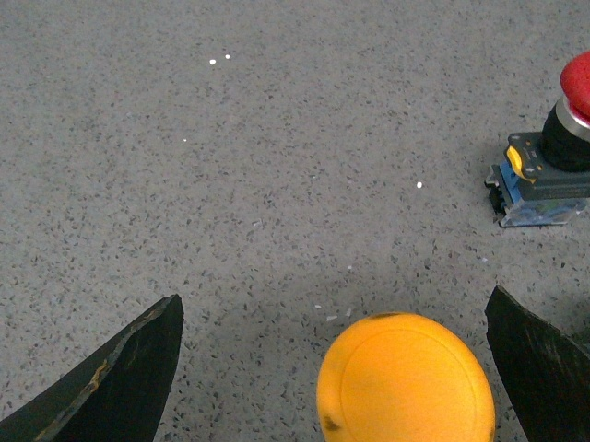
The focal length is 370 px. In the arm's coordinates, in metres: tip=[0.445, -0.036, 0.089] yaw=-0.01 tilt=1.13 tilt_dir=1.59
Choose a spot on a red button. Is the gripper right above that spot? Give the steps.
Red button: pixel (572, 69)
Going straight down, the gripper lands at: (322, 362)
Offset right in the image ≈ 0.092 m
Offset up in the image ≈ 0.083 m
Image right, in the arm's axes = (cos(yaw), sin(yaw)) = (cos(-0.01), sin(-0.01)) = (1.000, -0.010)
Image up, in the arm's axes = (-sin(yaw), cos(yaw)) = (0.010, 1.000)
Move = offset right × image right + offset up × image up = 0.092 × (1.000, -0.010) + 0.083 × (0.010, 1.000) = (0.093, 0.082) m
Target = tip + move = (0.445, -0.036) + (0.093, 0.082) = (0.538, 0.046) m
Length of the move = √(0.093² + 0.082²) = 0.124 m
Lined up (within 0.02 m)? 0.124 ≥ 0.02, so no
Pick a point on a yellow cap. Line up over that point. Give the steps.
Yellow cap: pixel (400, 379)
Going straight down, the gripper lands at: (322, 362)
Offset right in the image ≈ 0.014 m
Offset up in the image ≈ -0.023 m
Image right, in the arm's axes = (cos(yaw), sin(yaw)) = (cos(-0.01), sin(-0.01)) = (1.000, -0.010)
Image up, in the arm's axes = (-sin(yaw), cos(yaw)) = (0.010, 1.000)
Move = offset right × image right + offset up × image up = 0.014 × (1.000, -0.010) + (-0.023) × (0.010, 1.000) = (0.014, -0.023) m
Target = tip + move = (0.445, -0.036) + (0.014, -0.023) = (0.459, -0.059) m
Length of the move = √(0.014² + (-0.023)²) = 0.027 m
Lined up already (within 0.02 m)? 0.027 ≥ 0.02, so no
